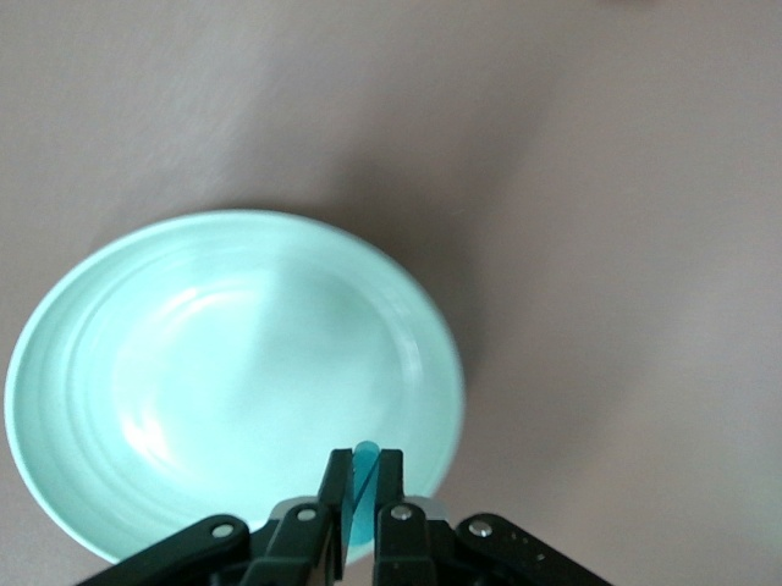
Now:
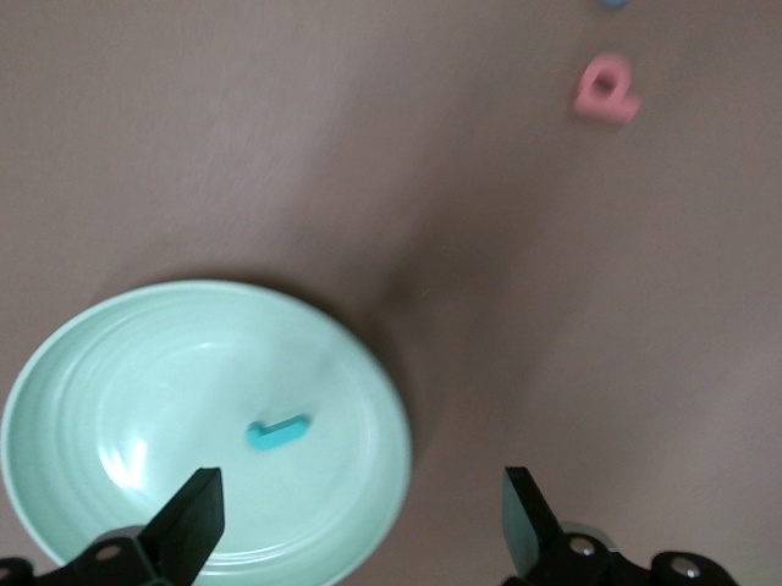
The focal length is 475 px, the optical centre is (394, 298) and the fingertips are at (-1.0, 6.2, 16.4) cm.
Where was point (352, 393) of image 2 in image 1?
[391, 328]
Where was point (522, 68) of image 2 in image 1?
out of view
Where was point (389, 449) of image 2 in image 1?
[436, 387]
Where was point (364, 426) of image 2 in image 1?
[407, 365]
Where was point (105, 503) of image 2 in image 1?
[132, 482]
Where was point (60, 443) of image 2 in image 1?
[73, 422]
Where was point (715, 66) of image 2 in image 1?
out of view
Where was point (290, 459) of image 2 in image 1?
[330, 411]
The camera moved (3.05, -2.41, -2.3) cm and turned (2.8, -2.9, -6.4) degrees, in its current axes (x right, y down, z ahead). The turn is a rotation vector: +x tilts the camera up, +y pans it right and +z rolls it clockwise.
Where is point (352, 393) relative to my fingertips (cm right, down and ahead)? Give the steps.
Match in image 1: (391, 328)
Lens distortion: small
With the camera's turn undone = (391, 328) rotated by (-2.8, 2.9, 6.4) degrees = (410, 352)
Parallax in x = 410 - 352 = 58 px
Pixels from centre = 410 - 394 = 16 px
Depth = (focal length · move right - pixels from centre · move ahead) / parallax = (475 · 3.05 - 16 · (-2.3)) / 58 = (1448.75 - (-36.8)) / 58 = 1485.55 / 58 = 25.6 cm
Right of the camera = (x - centre x) · depth / focal length = (352 - 394) · 25.6 / 475 = -2.3 cm
Down from the camera = (y - centre y) · depth / focal length = (393 - 298) · 25.6 / 475 = 5.1 cm
From the fingertips = (right, down, depth) - fingertips = (-2.3, 5.1, 25.6) - (-1.0, 6.2, 16.4) = (-1.3, -1.1, 9.2) cm
Between the fingers? no
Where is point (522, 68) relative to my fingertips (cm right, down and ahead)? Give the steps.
Match in image 1: out of view, so can't triangulate
Estimated depth ≈ 22.9 cm
Right of the camera = (x - centre x) · depth / focal length = (522 - 394) · 22.9 / 475 = 6.2 cm
Down from the camera = (y - centre y) · depth / focal length = (68 - 298) · 22.9 / 475 = -11.1 cm
From the fingertips = (right, down, depth) - fingertips = (6.2, -11.1, 22.9) - (-1.0, 6.2, 16.4) = (7.2, -17.3, 6.5) cm
Between the fingers? no
